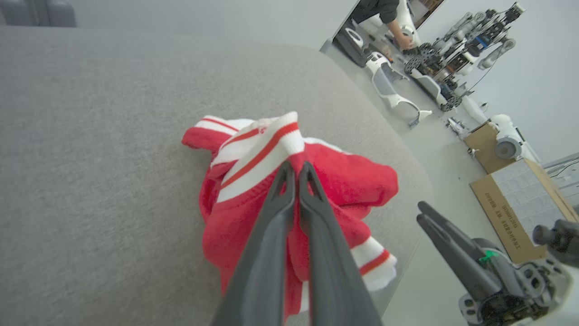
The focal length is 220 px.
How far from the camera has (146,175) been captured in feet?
0.626

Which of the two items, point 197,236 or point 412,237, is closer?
point 197,236

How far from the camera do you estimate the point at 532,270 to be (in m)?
0.186

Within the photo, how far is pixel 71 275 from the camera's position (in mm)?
136

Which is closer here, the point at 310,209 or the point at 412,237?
the point at 310,209

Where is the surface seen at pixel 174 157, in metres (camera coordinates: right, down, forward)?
(-0.111, 0.001, 0.212)

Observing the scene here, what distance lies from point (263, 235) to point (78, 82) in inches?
10.29

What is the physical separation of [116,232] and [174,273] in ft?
0.174

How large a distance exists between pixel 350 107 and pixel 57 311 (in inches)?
19.30

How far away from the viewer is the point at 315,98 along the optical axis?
16.43 inches

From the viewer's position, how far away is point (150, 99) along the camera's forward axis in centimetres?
23.5

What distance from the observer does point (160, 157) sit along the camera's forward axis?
8.07 inches

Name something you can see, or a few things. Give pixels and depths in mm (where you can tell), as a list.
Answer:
- cardboard box (520,208): 1227 mm
- person (384,11)

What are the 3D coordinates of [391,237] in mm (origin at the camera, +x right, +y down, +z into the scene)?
(155, 124, 331)

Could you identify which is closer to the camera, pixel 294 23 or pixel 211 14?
pixel 211 14

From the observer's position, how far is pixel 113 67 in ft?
0.777

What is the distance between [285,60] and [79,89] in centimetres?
33.7

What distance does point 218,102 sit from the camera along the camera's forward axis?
28.2 cm
